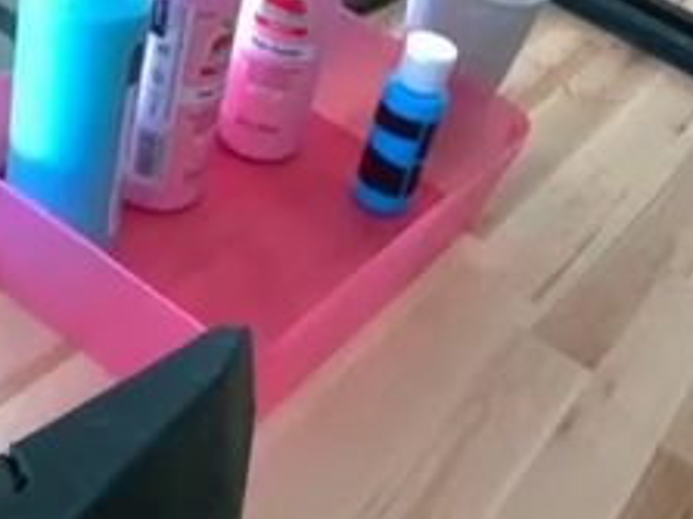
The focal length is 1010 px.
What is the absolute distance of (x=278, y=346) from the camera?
0.388 m

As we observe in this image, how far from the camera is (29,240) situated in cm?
41.0

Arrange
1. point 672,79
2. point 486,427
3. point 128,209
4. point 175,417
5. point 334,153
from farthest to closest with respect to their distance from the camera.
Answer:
1. point 672,79
2. point 334,153
3. point 128,209
4. point 486,427
5. point 175,417

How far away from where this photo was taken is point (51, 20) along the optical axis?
0.378 m

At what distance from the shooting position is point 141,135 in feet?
1.562

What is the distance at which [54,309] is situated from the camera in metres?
0.429

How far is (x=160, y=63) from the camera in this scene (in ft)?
1.478

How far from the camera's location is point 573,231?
585 mm

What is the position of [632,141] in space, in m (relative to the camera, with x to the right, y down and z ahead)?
(0.198, -0.082, 0.681)

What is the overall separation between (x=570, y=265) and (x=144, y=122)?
0.807 ft

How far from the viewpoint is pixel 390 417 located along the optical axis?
1.468 ft

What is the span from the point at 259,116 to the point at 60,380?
18.6 cm

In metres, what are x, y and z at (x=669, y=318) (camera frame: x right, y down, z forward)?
(0.179, 0.032, 0.546)

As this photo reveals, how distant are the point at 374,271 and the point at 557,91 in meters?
0.327

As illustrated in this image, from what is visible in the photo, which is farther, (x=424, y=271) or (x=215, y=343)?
(x=424, y=271)

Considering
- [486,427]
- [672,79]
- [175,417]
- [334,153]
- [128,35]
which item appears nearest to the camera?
[175,417]

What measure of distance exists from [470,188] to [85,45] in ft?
0.675

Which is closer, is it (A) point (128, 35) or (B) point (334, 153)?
(A) point (128, 35)

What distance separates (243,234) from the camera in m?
0.514

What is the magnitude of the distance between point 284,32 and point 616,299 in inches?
9.03

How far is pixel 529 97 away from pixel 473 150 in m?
0.151

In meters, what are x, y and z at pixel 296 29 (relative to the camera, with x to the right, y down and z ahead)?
(-0.024, -0.116, 0.504)

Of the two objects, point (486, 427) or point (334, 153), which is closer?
point (486, 427)
